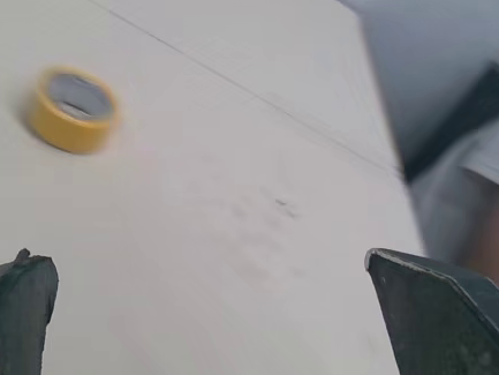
> Would the NumPy slice img[:, img.shape[1] // 2:] include the tape roll?
no
> If you guide a person sharing the camera's view toward the tape roll by clock directions, with 12 straight ahead, is it closer to 3 o'clock or 9 o'clock?
9 o'clock
